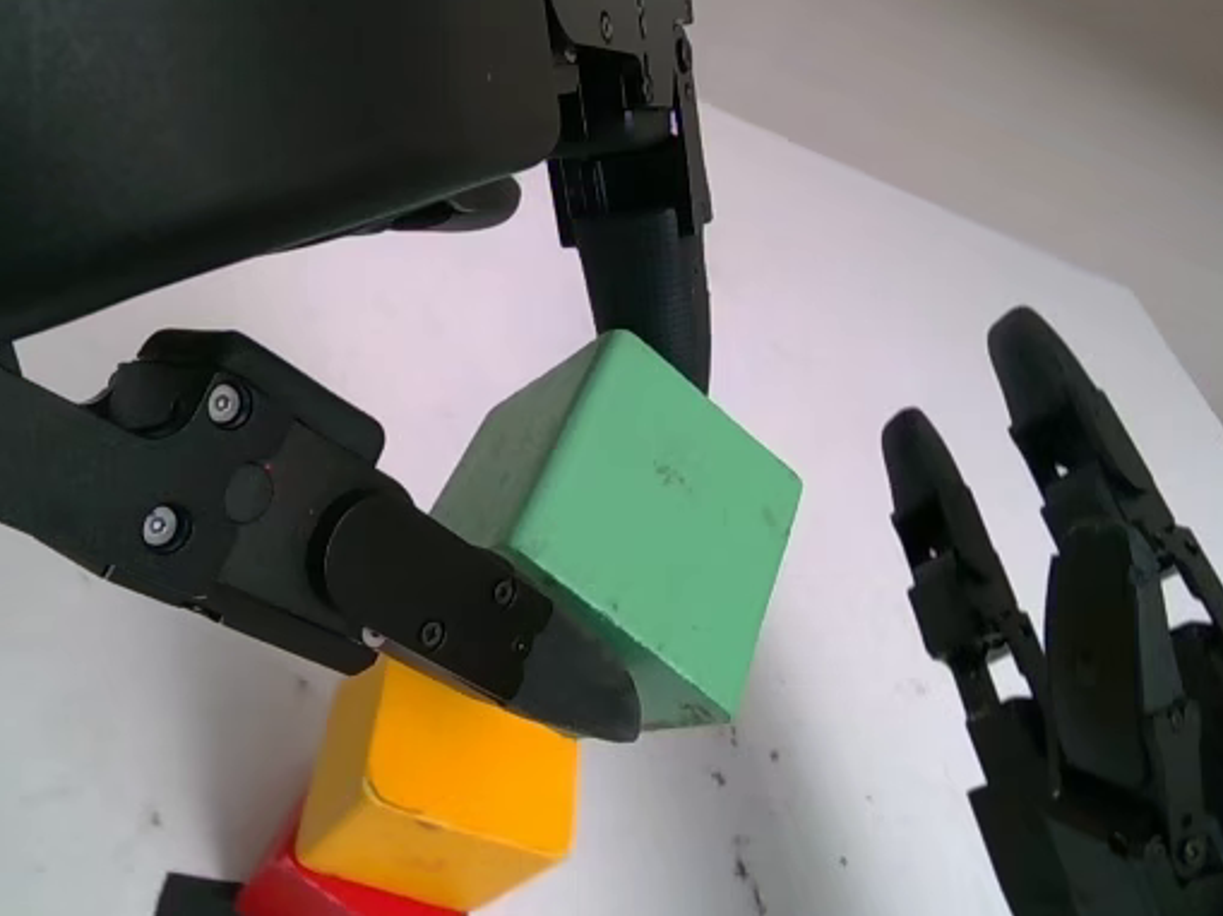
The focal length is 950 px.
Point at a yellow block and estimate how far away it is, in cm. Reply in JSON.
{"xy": [440, 804], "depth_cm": 18.3}
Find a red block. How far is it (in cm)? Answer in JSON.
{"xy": [301, 907], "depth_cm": 22.0}
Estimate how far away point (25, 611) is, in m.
0.264
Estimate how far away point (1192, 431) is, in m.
0.595
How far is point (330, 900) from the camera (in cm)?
21.1
